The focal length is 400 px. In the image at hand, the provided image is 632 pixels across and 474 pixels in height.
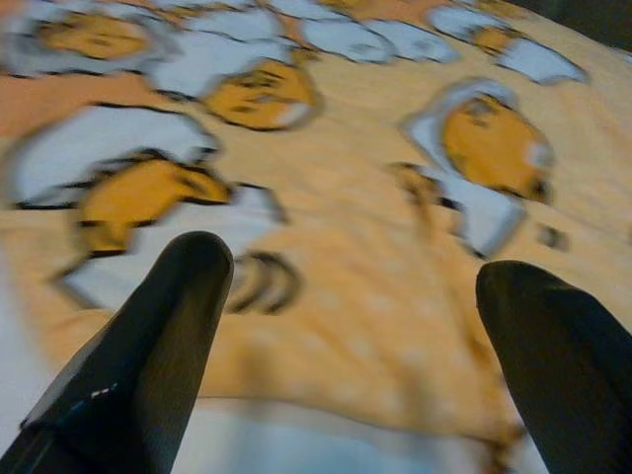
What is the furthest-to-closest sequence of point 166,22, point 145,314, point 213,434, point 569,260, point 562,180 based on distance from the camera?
point 166,22
point 562,180
point 569,260
point 213,434
point 145,314

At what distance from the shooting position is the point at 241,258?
0.241m

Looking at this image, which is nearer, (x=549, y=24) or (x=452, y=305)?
(x=452, y=305)

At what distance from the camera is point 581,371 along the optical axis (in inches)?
2.58

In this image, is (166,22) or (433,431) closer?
(433,431)

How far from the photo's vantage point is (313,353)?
0.703ft

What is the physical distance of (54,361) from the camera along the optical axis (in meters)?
0.210

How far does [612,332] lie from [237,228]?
0.224m

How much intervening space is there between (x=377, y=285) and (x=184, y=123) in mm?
224

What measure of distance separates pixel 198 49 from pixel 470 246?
364mm

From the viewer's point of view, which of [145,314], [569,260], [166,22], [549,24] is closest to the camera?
[145,314]

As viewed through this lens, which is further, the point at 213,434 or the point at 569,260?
the point at 569,260

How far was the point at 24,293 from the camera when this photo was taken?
23.3 cm

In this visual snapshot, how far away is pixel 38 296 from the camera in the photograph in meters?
0.232

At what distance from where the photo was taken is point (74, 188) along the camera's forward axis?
284 millimetres

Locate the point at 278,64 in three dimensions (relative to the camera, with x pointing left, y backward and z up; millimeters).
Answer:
(42, -446, 192)

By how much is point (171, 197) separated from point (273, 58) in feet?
0.811

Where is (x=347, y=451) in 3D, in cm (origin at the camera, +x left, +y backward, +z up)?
(-1.5, -20.0, -10.7)

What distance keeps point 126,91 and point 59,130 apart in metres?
0.076

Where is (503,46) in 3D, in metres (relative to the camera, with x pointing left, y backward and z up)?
(-0.262, -0.562, 0.269)

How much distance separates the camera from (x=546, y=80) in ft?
1.654

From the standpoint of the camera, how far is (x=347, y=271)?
243mm

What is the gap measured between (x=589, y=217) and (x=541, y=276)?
0.312 m
